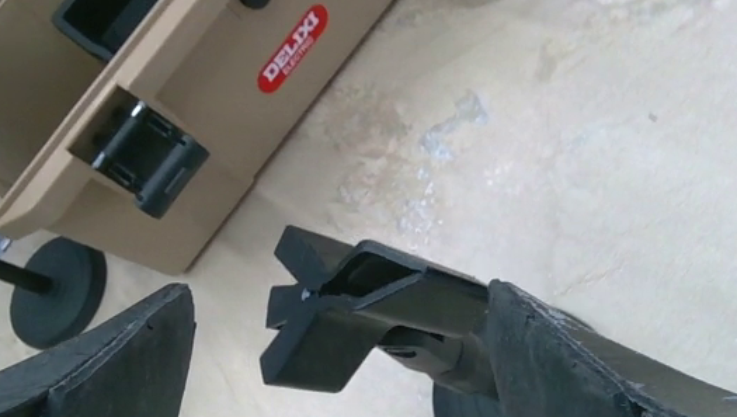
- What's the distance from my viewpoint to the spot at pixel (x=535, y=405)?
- The spot at pixel (x=535, y=405) appears at a camera distance of 0.111 meters.
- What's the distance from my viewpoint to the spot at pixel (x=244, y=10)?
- The spot at pixel (x=244, y=10) appears at a camera distance of 0.406 meters.
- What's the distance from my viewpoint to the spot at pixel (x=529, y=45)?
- The spot at pixel (x=529, y=45) appears at a camera distance of 0.454 meters.
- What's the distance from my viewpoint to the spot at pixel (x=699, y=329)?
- The spot at pixel (x=699, y=329) appears at a camera distance of 0.337 meters.
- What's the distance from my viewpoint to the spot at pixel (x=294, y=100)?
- The spot at pixel (x=294, y=100) appears at a camera distance of 0.488 meters.
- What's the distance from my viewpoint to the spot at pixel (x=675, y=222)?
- The spot at pixel (x=675, y=222) appears at a camera distance of 0.364 meters.
